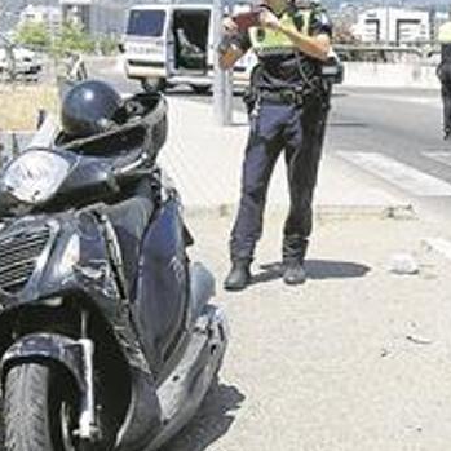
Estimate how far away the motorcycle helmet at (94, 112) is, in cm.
510.2
